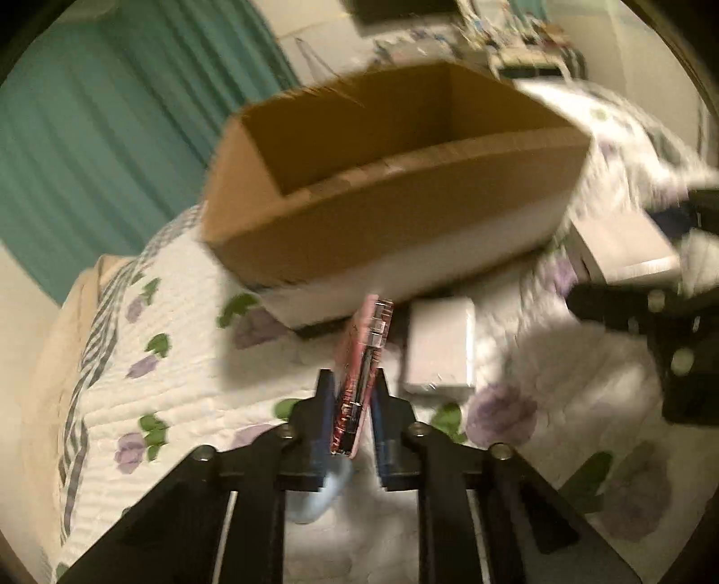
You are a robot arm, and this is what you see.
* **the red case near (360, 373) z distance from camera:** 4 inches
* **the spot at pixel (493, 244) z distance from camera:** 6 inches
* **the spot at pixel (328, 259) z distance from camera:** 5 inches
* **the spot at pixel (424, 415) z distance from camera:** 6 inches
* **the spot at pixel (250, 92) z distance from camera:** 55 inches
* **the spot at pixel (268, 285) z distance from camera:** 5 inches
